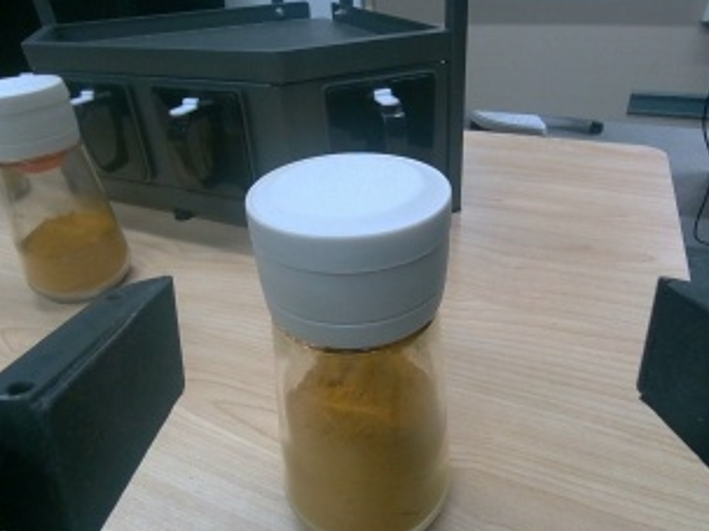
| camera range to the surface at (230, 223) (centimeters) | 44.2 |
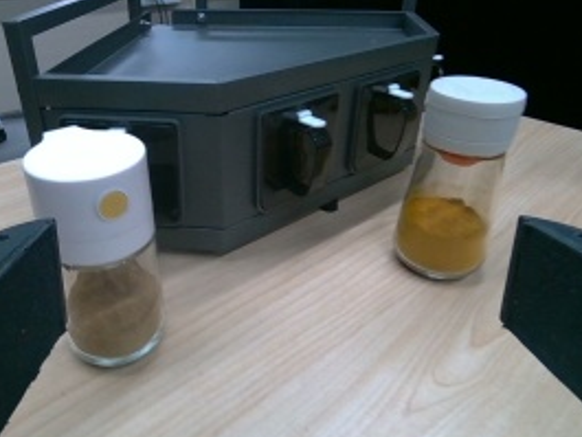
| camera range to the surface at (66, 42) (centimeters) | 144.0 |
